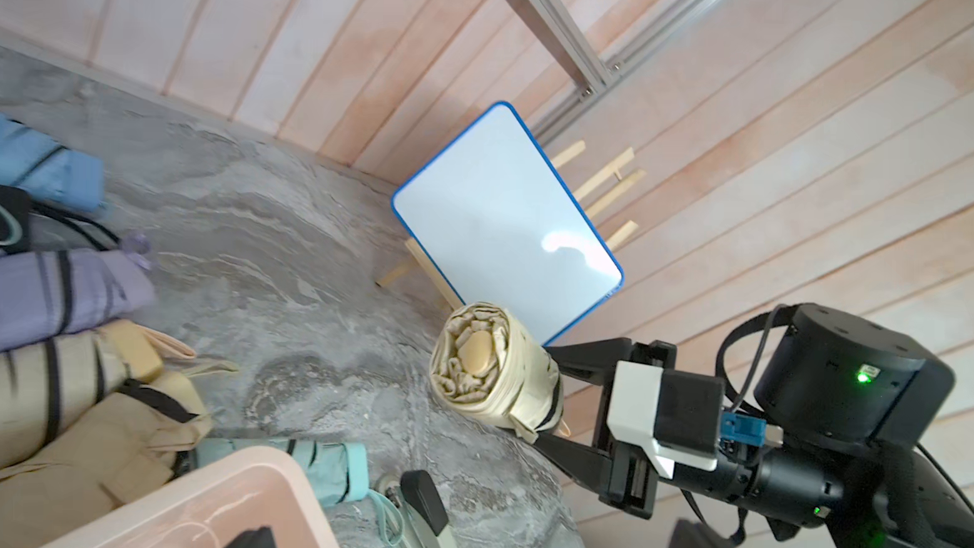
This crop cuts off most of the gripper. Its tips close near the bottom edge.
The gripper tips — how far from the cream umbrella at [481, 363]? Reply in plain English. Right now, the cream umbrella at [481, 363] is 125 mm from the gripper tips.
